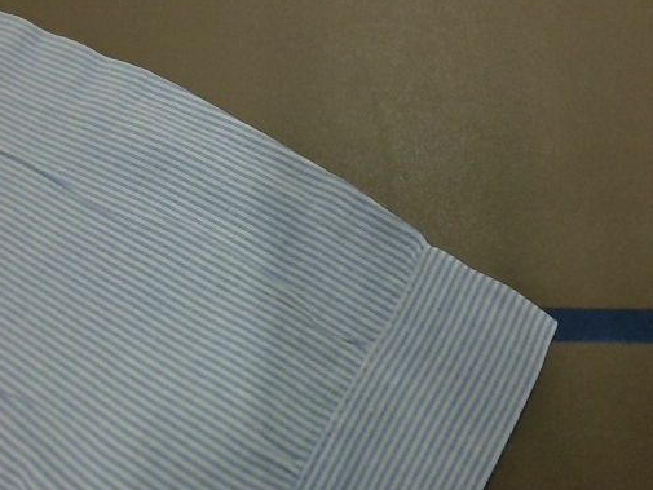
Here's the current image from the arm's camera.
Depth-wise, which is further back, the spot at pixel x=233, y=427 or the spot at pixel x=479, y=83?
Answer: the spot at pixel x=479, y=83
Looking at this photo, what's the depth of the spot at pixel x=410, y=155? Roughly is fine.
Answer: roughly 0.20m
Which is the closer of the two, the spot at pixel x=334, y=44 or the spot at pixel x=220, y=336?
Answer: the spot at pixel x=220, y=336
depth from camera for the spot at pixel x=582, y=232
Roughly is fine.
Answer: roughly 0.18m
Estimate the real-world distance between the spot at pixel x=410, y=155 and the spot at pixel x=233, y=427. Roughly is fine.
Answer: roughly 0.10m
